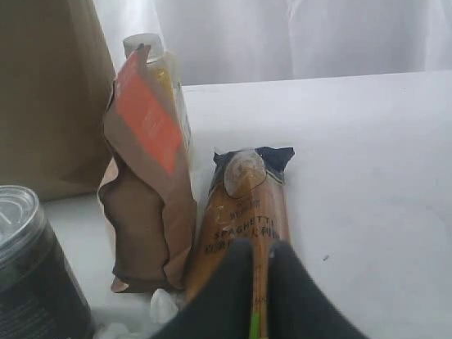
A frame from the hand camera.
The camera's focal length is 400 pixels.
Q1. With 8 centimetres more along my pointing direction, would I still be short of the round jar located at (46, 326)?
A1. yes

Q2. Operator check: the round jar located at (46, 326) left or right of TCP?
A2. left

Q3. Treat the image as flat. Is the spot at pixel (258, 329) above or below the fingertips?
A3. below

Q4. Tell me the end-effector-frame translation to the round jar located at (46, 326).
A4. 13.4 centimetres left, 11.5 centimetres down, 10.5 centimetres forward

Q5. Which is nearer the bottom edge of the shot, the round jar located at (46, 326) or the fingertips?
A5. the round jar located at (46, 326)

